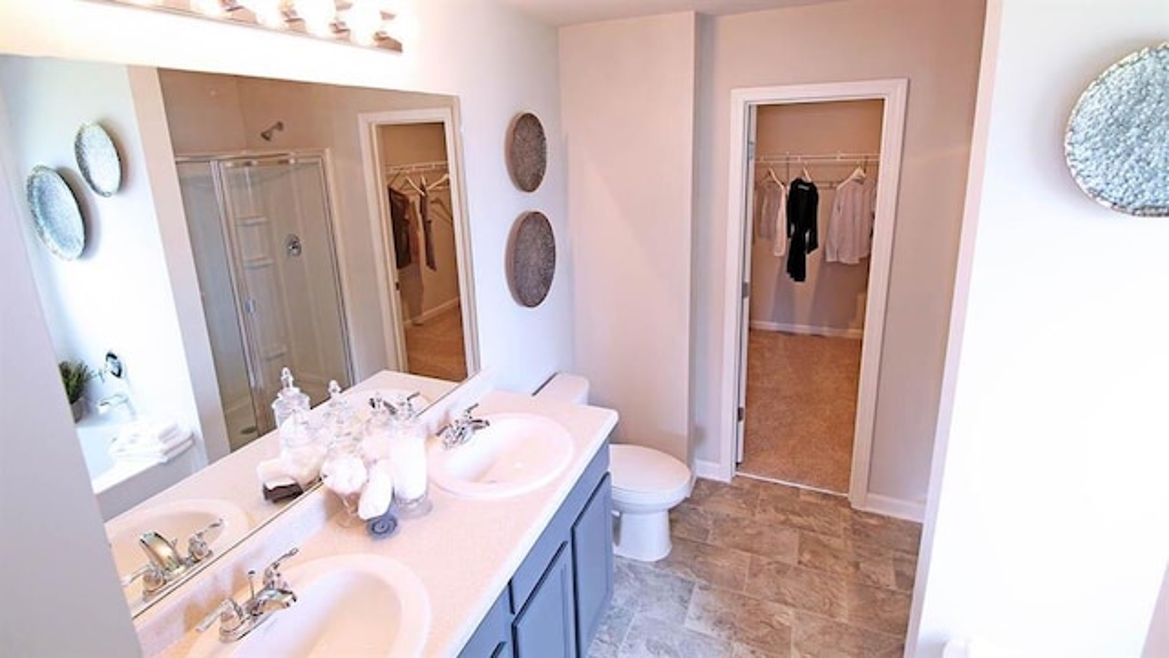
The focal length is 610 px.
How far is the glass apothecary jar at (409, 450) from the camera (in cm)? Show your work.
Opposite edges: (404, 397), (412, 518)
Physical size ~ 31.2 cm
Size in the image = sqrt((412 - 404)**2 + (518 - 397)**2) = 121 px
Distance from the camera = focal length * physical size / size in the image = 610 * 31.2 / 121 = 157.3 cm
